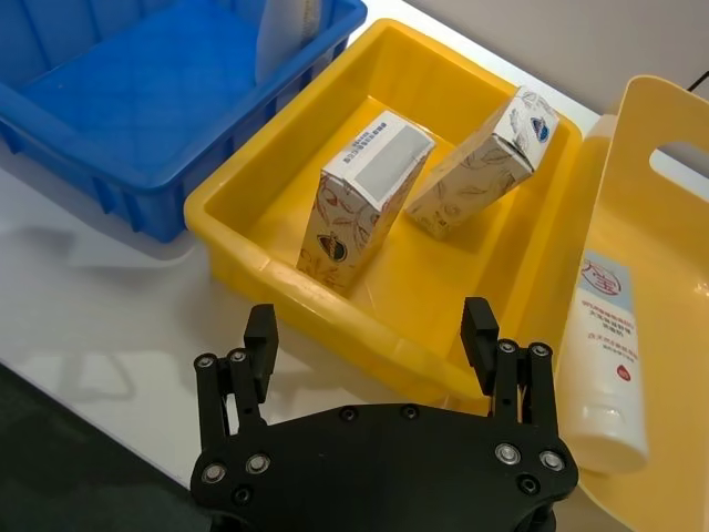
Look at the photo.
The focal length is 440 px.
Can you measure the surface at <459, 299> to the surface at <213, 280>?
Answer: Roughly 17.2 cm
Please tell me whether the surface at <459, 299> or the surface at <17, 100> is farther from the camera.
Answer: The surface at <459, 299>
Give me the depth of the surface at <213, 280>.
Answer: Roughly 27.9 cm
How far from the camera would you say the surface at <205, 261> is?
Answer: Roughly 28.4 cm
So how far away from us is the surface at <666, 21> in this picture?
Answer: Roughly 39.8 cm
What's the depth of the surface at <620, 106> in this frame?
Answer: Roughly 27.1 cm
What's the distance from my viewpoint to the surface at <302, 215>?
Answer: Roughly 31.9 cm
